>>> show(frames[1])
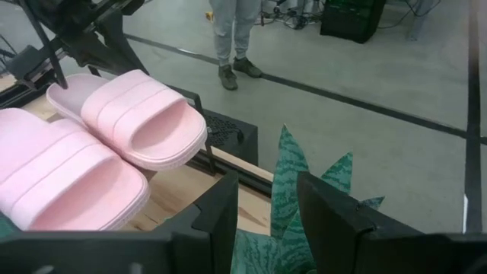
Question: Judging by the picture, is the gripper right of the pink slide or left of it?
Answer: right

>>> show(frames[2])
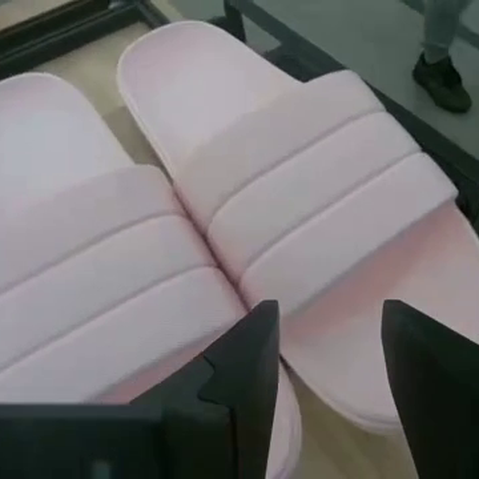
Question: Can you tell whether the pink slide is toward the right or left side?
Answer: right

